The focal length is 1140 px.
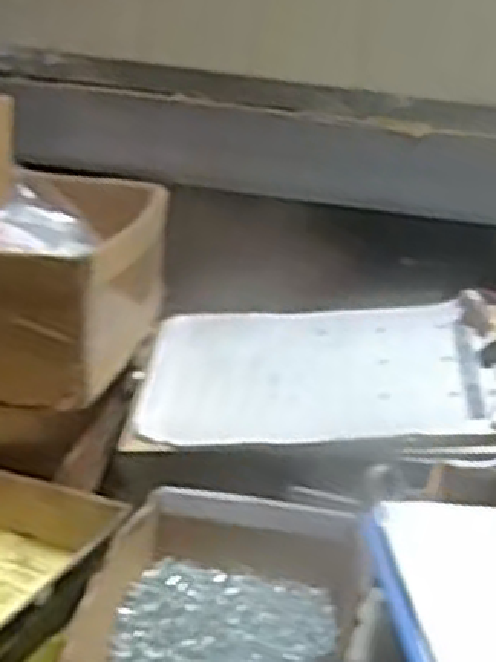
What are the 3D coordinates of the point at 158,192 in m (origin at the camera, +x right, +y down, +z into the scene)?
(-0.079, -0.124, 1.020)

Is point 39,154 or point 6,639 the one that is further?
point 39,154

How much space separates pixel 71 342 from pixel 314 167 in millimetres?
310

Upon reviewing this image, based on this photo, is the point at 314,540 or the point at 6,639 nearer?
the point at 6,639

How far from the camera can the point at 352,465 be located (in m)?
0.866

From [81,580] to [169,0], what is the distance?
539 millimetres

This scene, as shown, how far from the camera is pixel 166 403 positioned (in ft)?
3.080

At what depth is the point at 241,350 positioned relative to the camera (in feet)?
3.273

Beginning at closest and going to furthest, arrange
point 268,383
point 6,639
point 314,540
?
1. point 6,639
2. point 314,540
3. point 268,383

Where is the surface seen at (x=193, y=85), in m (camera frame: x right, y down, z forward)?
(-0.049, -0.223, 1.031)

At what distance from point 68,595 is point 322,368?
31.4 centimetres

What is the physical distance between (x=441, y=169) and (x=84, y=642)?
20.29 inches

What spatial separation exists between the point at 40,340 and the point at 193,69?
31.8cm

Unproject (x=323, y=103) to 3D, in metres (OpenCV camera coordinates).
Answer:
(0.068, -0.205, 1.017)

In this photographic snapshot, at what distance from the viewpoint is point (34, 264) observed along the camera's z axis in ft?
2.753

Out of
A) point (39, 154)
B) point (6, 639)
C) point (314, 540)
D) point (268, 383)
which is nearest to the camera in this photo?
point (6, 639)

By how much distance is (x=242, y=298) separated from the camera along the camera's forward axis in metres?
1.122

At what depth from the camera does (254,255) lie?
1.106 metres

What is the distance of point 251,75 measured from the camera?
1.028 metres

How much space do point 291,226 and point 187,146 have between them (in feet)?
0.426

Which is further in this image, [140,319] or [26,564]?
[140,319]

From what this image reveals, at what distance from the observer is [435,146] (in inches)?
39.76

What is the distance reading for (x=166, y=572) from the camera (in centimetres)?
85.4
